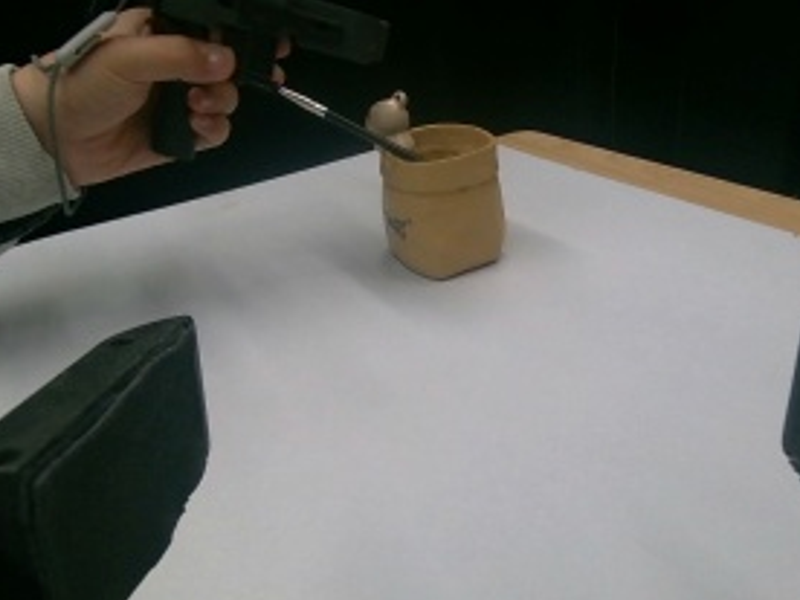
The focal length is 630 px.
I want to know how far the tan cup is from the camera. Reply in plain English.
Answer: Roughly 37.2cm.
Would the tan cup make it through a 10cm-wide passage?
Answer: yes
